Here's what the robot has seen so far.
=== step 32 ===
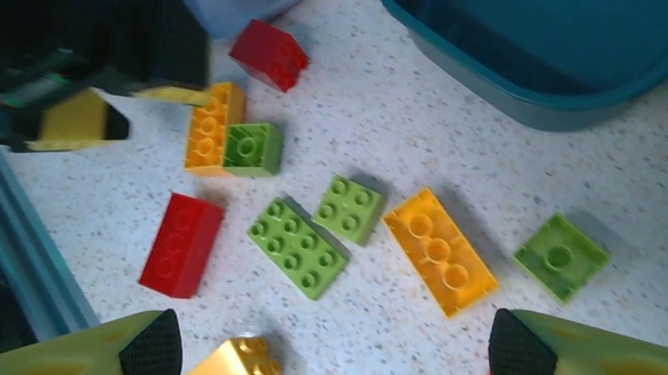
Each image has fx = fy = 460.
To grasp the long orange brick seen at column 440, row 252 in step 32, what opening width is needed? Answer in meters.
0.031 m
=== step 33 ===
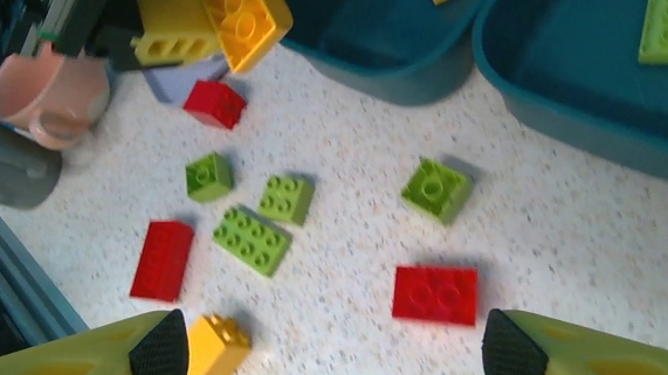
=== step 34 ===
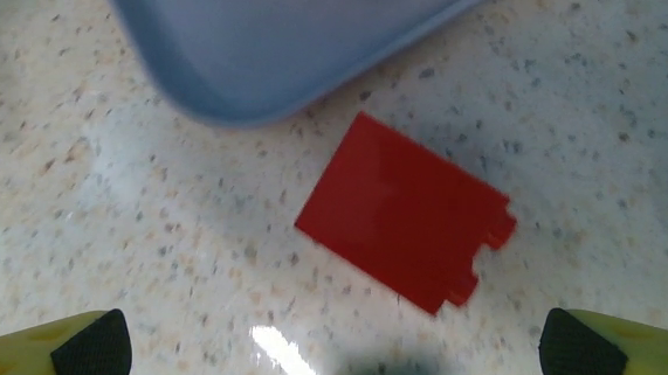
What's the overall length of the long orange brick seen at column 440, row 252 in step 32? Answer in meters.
0.063 m
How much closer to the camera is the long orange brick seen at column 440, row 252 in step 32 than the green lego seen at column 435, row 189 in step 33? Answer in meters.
0.050 m
